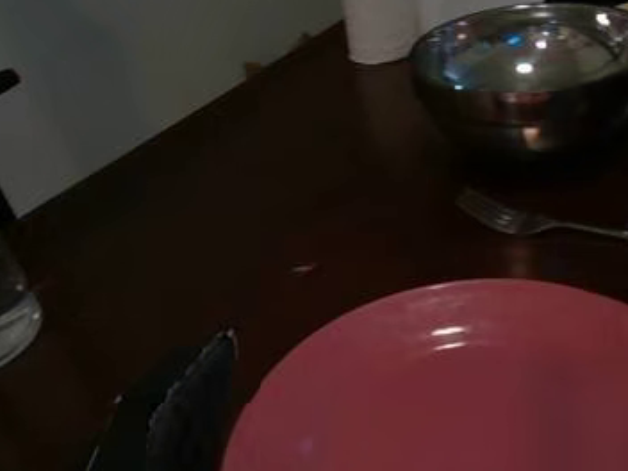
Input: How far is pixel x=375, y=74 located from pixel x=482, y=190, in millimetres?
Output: around 244 mm
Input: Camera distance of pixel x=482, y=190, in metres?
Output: around 0.474 m
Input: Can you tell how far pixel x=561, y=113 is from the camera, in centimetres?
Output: around 42.3 cm
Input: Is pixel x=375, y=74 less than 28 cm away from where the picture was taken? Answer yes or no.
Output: no
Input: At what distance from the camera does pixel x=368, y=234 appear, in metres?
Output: around 0.460 m
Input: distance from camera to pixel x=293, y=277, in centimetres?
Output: around 43.6 cm
